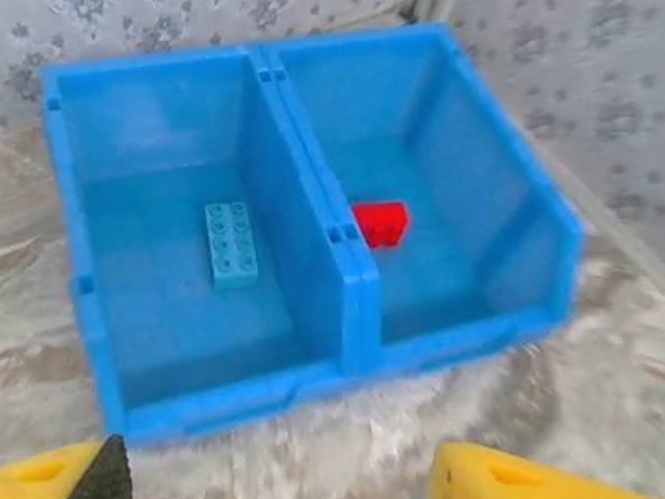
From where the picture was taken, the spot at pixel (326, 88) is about 50.3 cm away.
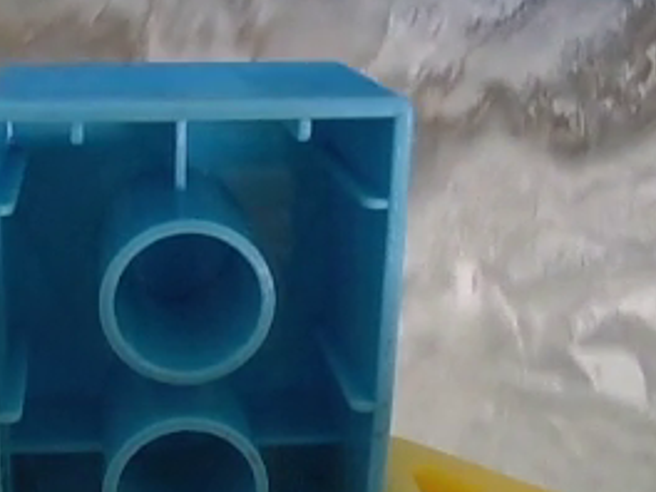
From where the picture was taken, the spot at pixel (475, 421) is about 37.1 cm away.
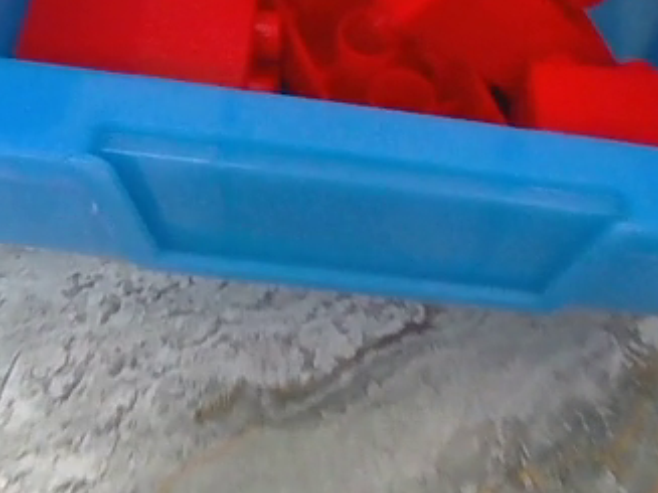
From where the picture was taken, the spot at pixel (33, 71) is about 11.2 cm away.
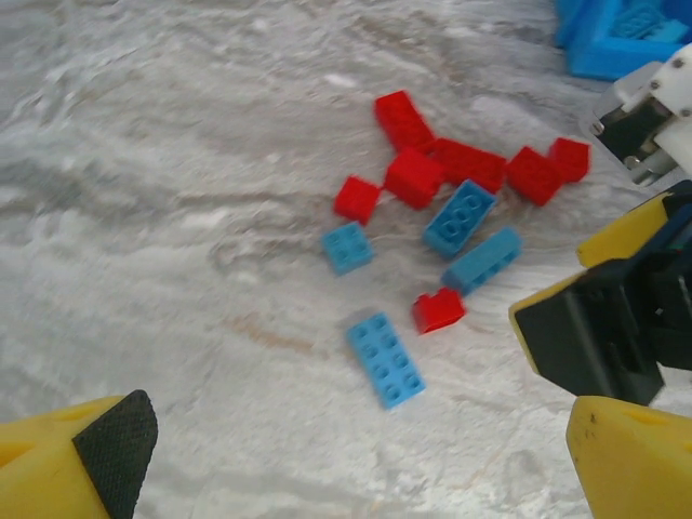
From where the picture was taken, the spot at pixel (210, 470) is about 28.7 cm away.
